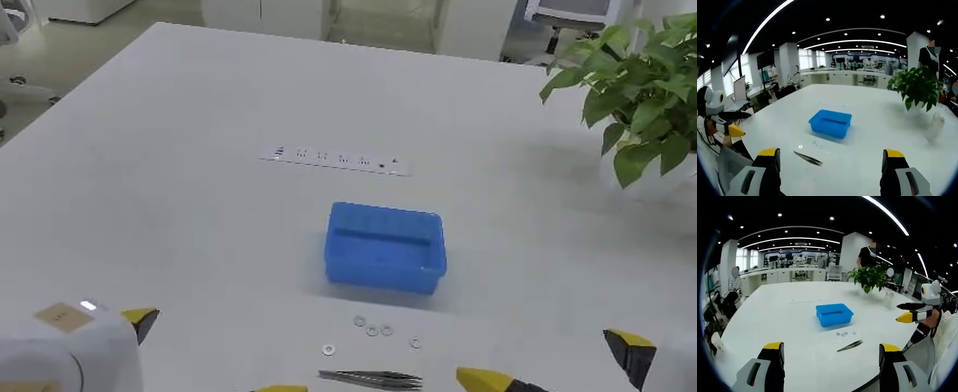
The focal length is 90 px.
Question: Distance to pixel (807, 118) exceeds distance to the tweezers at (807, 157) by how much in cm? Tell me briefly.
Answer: 23.7 cm more distance.

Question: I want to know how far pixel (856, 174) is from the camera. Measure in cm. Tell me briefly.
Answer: Its depth is about 18.3 cm.

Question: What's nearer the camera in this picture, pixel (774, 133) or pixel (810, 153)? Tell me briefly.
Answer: Pixel (810, 153) is closer to the camera.

